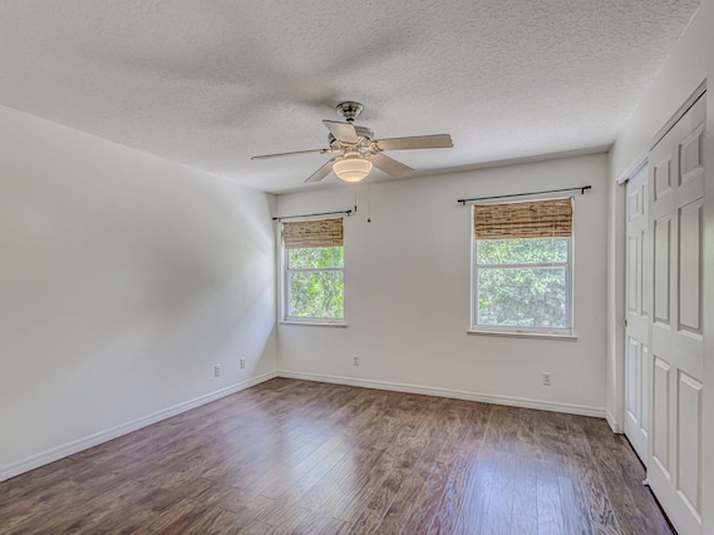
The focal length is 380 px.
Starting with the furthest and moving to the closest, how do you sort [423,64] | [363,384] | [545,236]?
[363,384] → [545,236] → [423,64]

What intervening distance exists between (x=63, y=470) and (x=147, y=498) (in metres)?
0.83

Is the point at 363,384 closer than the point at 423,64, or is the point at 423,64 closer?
the point at 423,64

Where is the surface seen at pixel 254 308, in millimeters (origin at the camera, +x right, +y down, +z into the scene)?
(-1289, 517, 4742)

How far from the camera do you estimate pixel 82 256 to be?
295 centimetres

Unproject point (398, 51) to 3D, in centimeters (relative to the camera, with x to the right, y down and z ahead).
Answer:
(21, -109, 193)

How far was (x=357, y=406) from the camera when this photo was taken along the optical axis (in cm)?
395

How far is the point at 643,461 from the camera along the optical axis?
2716mm

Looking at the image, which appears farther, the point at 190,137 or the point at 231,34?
the point at 190,137

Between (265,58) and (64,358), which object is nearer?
(265,58)

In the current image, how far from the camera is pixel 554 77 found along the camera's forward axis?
2.22 metres

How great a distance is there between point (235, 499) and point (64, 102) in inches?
108

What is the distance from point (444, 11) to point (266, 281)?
3.89 meters

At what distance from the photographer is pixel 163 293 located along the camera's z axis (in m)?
3.61

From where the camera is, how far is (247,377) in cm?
464

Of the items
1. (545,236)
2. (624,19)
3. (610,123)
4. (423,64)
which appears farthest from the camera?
(545,236)

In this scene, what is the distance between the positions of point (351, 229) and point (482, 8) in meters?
3.24

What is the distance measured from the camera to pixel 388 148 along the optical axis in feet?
7.86

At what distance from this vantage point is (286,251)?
5.24 m

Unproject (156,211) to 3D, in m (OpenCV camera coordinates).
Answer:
(-1.89, -0.53, 3.55)

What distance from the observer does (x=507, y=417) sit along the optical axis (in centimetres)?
362

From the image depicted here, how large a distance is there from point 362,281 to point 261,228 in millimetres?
1477

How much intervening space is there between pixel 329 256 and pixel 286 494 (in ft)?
9.96
